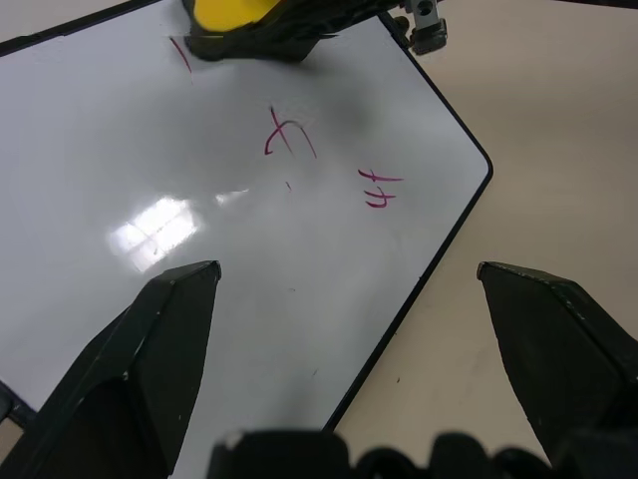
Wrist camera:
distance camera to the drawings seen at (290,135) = 17 centimeters
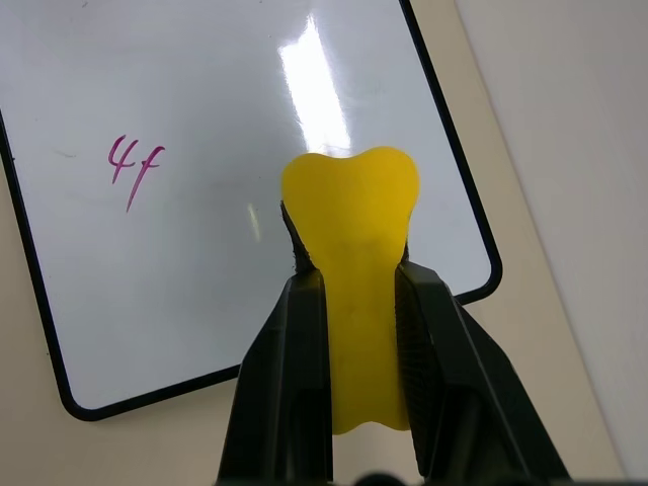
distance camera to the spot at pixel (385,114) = 20 centimeters
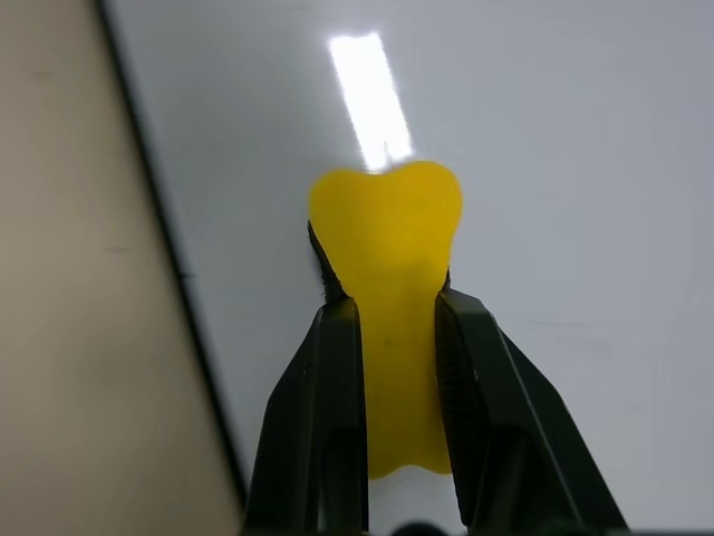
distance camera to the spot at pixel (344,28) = 12 centimeters
